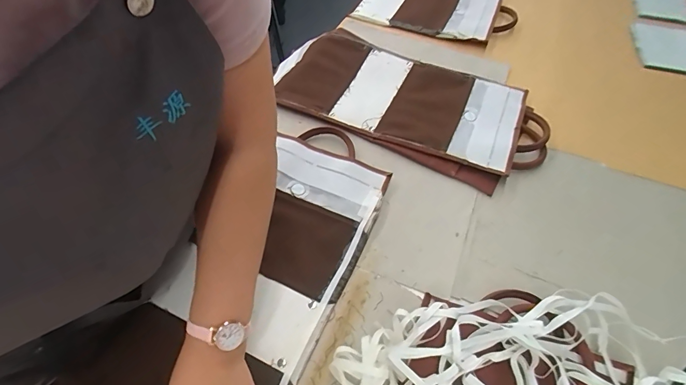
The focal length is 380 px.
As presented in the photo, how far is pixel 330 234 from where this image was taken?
0.53 metres

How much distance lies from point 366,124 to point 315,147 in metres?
0.10

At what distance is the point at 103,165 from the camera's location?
0.740 feet

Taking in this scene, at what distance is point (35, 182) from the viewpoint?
0.632 feet

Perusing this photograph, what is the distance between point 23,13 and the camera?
0.17 m

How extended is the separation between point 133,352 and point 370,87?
21.63 inches

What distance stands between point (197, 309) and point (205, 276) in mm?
34

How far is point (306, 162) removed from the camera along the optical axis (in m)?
0.59

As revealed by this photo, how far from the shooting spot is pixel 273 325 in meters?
0.45

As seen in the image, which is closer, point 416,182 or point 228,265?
point 228,265

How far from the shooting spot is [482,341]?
0.41 metres

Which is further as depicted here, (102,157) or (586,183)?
(586,183)

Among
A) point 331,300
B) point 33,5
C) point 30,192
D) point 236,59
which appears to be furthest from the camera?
point 331,300

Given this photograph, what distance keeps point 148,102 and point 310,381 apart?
335mm

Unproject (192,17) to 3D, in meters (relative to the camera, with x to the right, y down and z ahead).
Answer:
(-0.084, -0.098, 0.212)

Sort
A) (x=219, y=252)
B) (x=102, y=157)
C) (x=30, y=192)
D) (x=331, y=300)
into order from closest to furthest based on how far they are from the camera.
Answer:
(x=30, y=192) < (x=102, y=157) < (x=219, y=252) < (x=331, y=300)

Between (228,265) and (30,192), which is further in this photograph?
(228,265)

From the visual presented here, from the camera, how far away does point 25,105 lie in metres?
0.16

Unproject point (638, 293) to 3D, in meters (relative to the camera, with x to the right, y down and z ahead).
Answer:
(0.542, 0.186, 0.694)

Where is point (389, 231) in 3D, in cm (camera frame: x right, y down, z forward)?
(6.6, 5.5, 54.0)

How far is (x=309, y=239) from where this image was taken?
20.41 inches

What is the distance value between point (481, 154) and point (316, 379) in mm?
415

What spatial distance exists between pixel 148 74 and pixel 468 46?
75.6 centimetres
